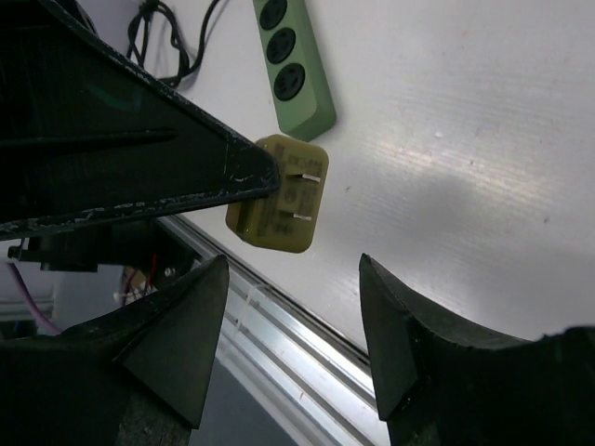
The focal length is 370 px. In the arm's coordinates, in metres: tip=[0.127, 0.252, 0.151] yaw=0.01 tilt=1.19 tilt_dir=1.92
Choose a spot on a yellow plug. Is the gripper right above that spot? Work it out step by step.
Yellow plug: at (280, 194)
Where the gripper would land: (429, 277)
Offset right in the picture ≈ 0.013 m, after correcting for the viewing angle (in raw pixels, the point is left of the landing spot)
Offset up in the picture ≈ 0.024 m
Picture right, in the arm's axes = (cos(yaw), sin(yaw)) = (cos(0.01), sin(0.01)) = (1.000, 0.010)
Picture up, in the arm's axes = (-sin(yaw), cos(yaw)) = (-0.010, 1.000)
Move = offset right × picture right + offset up × picture up = 0.013 × (1.000, 0.010) + 0.024 × (-0.010, 1.000) = (0.013, 0.024) m
Goal = tip + move = (0.127, 0.252) + (0.013, 0.024) = (0.140, 0.276) m
Distance to move = √(0.013² + 0.024²) = 0.027 m
Lined up (within 0.02 m)? 0.027 ≥ 0.02, so no
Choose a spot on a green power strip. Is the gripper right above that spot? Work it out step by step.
Green power strip: at (293, 65)
Where the gripper would land: (429, 277)
Offset right in the picture ≈ -0.102 m
Offset up in the picture ≈ 0.193 m
Picture right, in the arm's axes = (cos(yaw), sin(yaw)) = (cos(0.01), sin(0.01)) = (1.000, 0.010)
Picture up, in the arm's axes = (-sin(yaw), cos(yaw)) = (-0.010, 1.000)
Move = offset right × picture right + offset up × picture up = -0.102 × (1.000, 0.010) + 0.193 × (-0.010, 1.000) = (-0.104, 0.192) m
Goal = tip + move = (0.127, 0.252) + (-0.104, 0.192) = (0.023, 0.444) m
Distance to move = √((-0.104)² + 0.192²) = 0.218 m
Lined up (within 0.02 m)? 0.218 ≥ 0.02, so no
